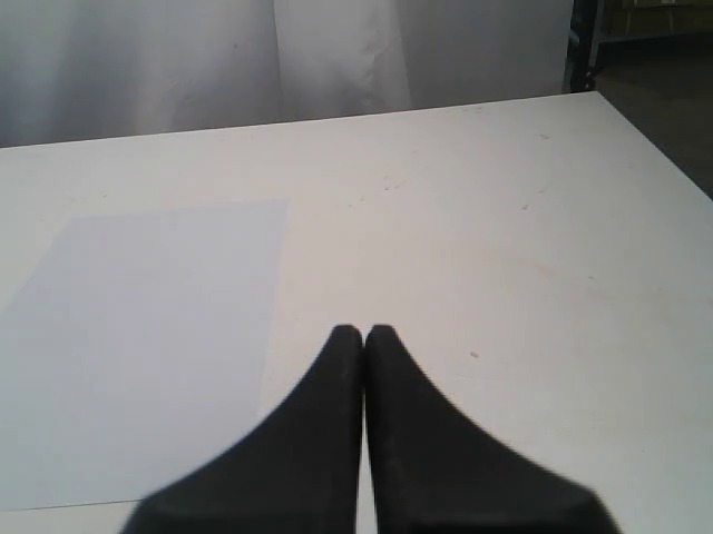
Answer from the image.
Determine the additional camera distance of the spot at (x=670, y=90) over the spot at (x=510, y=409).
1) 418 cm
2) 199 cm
2
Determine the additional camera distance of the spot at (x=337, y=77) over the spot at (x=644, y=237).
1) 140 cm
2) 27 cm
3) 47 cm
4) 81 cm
2
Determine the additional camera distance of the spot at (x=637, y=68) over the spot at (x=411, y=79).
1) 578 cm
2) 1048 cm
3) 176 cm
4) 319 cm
3
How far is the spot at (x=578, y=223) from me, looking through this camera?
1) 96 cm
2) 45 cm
2
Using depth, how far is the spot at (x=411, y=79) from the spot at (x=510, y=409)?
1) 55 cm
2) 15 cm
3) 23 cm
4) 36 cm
1
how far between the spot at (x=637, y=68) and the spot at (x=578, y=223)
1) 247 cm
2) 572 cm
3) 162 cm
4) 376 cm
1
